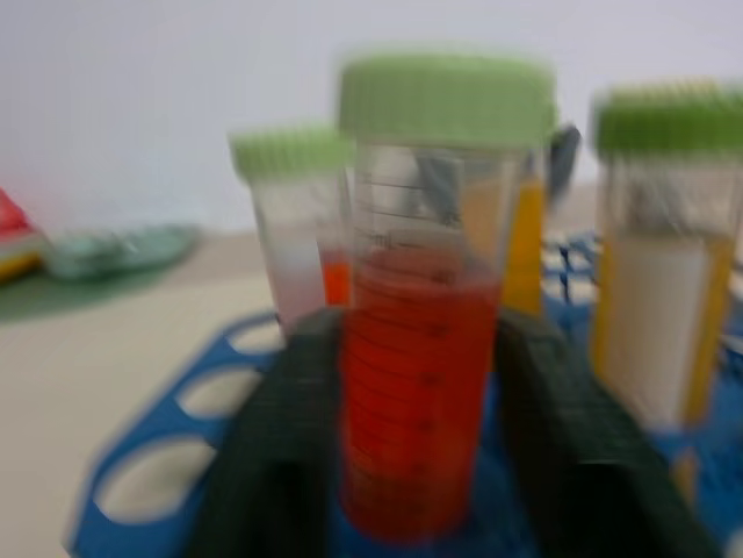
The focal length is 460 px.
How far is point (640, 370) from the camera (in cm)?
11.3
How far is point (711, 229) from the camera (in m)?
0.098
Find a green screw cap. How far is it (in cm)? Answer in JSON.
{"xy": [409, 99], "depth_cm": 6.9}
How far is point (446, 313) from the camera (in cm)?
8.3
